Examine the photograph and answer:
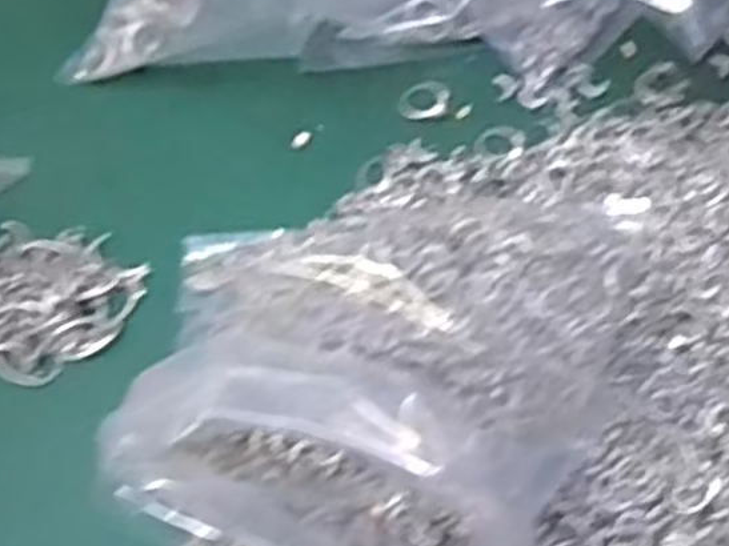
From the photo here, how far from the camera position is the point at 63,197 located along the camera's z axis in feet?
1.674

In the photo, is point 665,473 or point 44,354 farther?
point 44,354

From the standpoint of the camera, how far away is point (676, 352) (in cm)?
41.7

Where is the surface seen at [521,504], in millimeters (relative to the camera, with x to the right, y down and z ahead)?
(66, 97, 391)

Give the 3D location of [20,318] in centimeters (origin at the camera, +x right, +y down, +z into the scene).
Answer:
(-15.5, 2.2, 44.3)

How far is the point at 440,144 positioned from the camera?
19.43 inches

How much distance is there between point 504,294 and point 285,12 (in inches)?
8.14

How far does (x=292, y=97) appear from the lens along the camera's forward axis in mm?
516

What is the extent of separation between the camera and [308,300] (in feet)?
1.354

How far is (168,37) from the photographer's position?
1.708 ft

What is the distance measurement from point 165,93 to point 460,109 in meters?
0.154

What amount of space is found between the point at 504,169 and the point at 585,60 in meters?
0.088

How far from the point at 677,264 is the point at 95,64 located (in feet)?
0.996

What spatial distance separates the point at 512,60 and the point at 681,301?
0.161m

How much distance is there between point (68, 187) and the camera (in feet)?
1.681

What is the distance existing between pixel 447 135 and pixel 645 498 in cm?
21.0

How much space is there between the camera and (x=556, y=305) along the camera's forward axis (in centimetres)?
40.1

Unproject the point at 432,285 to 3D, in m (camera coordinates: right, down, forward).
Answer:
(0.029, 0.006, 0.407)

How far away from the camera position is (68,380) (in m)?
0.442
